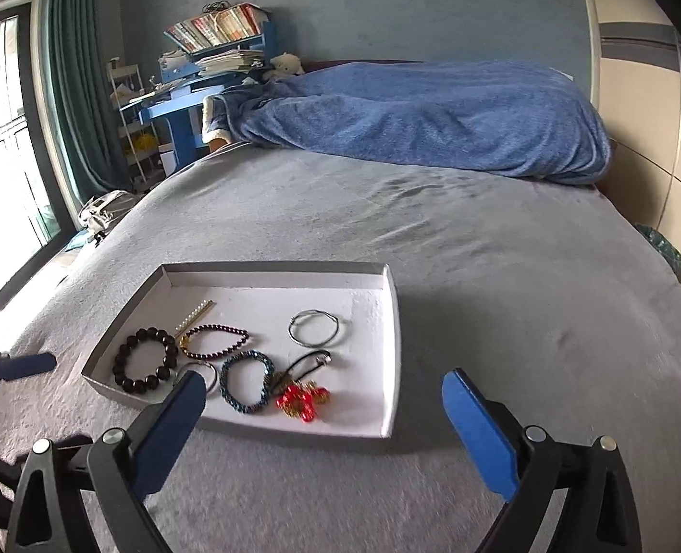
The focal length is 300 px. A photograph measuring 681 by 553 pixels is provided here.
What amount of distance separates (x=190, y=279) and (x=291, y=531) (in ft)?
1.025

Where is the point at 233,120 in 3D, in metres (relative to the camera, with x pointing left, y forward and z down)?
(0.361, 0.882, -0.551)

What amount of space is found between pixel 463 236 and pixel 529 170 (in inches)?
18.73

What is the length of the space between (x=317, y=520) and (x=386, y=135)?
0.894 metres

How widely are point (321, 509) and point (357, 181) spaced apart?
0.608m

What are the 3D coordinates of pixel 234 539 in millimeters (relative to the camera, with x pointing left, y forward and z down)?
(68, 130, 177)

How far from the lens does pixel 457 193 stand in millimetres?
575

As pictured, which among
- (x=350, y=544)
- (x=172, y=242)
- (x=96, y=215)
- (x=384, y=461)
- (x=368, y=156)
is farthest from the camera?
(x=96, y=215)

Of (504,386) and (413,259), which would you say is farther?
(413,259)

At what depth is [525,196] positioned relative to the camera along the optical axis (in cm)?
59.4

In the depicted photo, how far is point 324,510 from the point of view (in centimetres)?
15.3

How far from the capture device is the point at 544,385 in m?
0.216

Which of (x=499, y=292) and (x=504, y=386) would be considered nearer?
(x=504, y=386)

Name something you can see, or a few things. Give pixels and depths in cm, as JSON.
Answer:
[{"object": "blue blanket", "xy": [421, 117], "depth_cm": 76.9}]

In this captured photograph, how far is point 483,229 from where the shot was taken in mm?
452

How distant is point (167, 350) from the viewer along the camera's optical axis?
0.256 metres

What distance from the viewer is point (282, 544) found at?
13.1 centimetres

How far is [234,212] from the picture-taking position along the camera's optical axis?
536 mm
